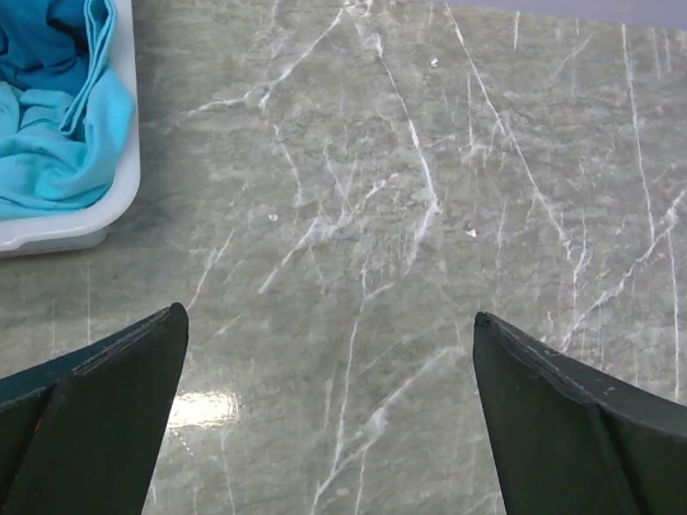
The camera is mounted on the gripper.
Would moving the gripper 130 millimetres in its pointing direction leave it still before the cloth at (14, 5)? Write 1 for yes and 0 for no.
1
to reach the cloth at (14, 5) do the jaws go right? Write 1 for yes and 0 for no.
0
